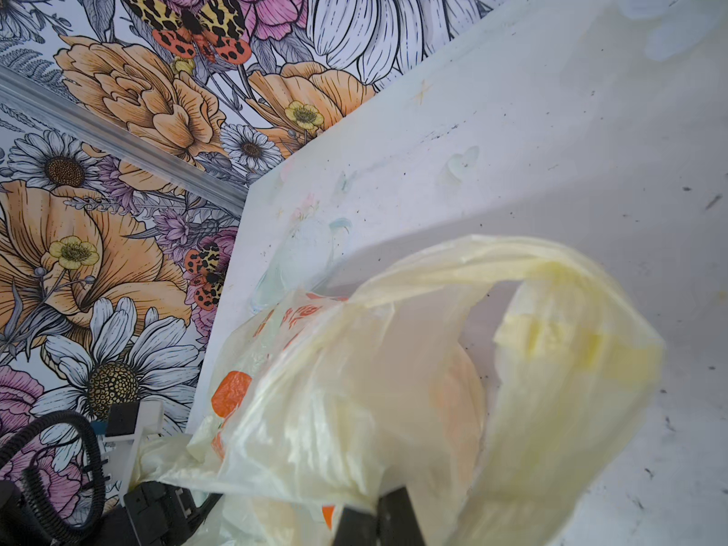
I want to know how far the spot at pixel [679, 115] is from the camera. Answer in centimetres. 19.0 cm
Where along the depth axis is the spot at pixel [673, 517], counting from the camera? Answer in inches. 5.5 in
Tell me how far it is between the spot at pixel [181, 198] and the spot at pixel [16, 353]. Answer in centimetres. 38.8 cm
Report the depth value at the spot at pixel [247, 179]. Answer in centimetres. 75.5 cm
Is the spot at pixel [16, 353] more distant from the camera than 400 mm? yep
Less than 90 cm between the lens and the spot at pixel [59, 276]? yep
